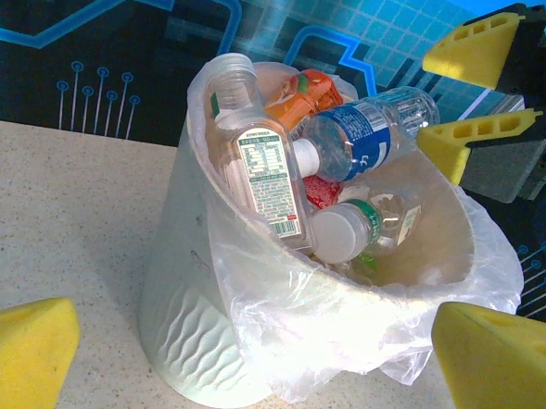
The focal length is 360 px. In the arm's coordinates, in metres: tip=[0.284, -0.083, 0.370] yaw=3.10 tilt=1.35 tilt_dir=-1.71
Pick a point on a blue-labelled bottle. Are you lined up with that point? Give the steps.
Blue-labelled bottle: pixel (360, 136)
Going straight down, the gripper lands: below the image
Gap right in the image ≈ 0.103 m
Gap up in the image ≈ 0.194 m
Image right, in the arm's axes = (cos(yaw), sin(yaw)) = (cos(3.10), sin(3.10)) = (-0.999, 0.042)
Image up, in the arm's axes = (-sin(yaw), cos(yaw)) = (-0.042, -0.999)
Move = gap right × image right + gap up × image up = 0.103 × (-0.999, 0.042) + 0.194 × (-0.042, -0.999) = (-0.111, -0.189) m
New position = tip + move = (0.284, -0.083) + (-0.111, -0.189) = (0.173, -0.272) m
Distance to move = √((-0.111)² + (-0.189)²) = 0.219 m
Lined up (within 0.02 m)? 0.219 ≥ 0.02, so no
